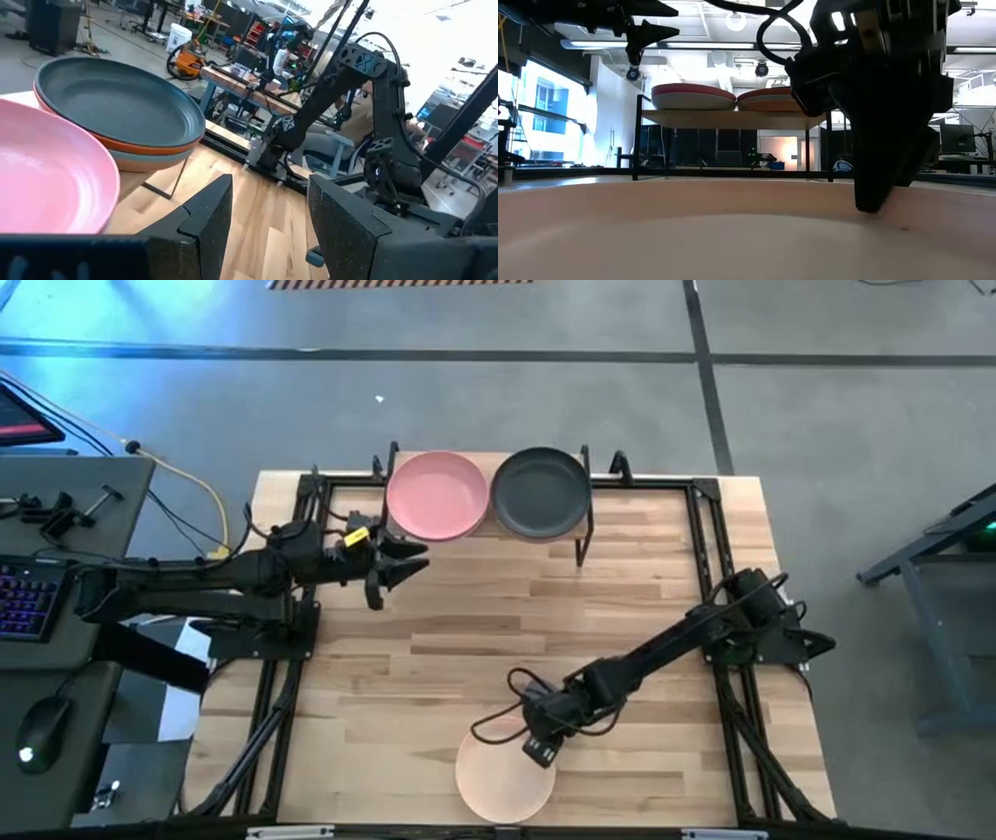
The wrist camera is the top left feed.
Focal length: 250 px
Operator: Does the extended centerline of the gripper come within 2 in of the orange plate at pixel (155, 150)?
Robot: No.
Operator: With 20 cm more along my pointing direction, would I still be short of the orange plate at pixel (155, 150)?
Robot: No.
